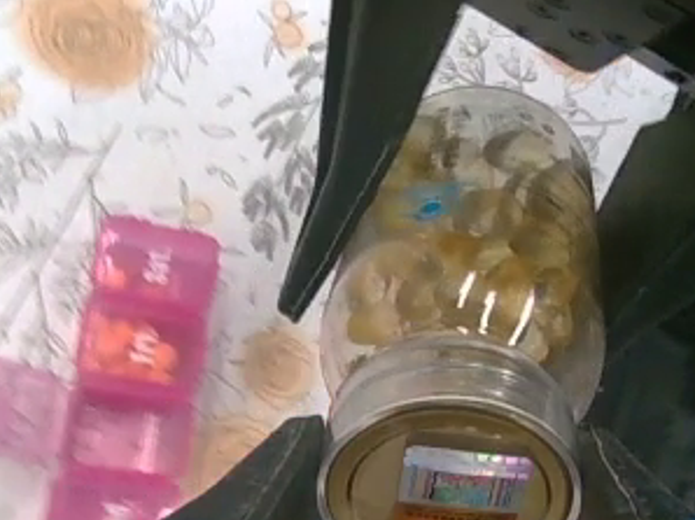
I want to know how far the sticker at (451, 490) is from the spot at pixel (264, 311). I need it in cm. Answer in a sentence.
The 3D distance between the sticker at (451, 490) and the spot at pixel (264, 311) comes to 22.3cm.
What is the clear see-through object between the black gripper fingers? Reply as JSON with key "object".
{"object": "glass jar"}
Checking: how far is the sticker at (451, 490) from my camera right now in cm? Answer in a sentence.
The image puts the sticker at (451, 490) at a depth of 13.0cm.
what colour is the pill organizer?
pink
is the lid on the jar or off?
on the jar
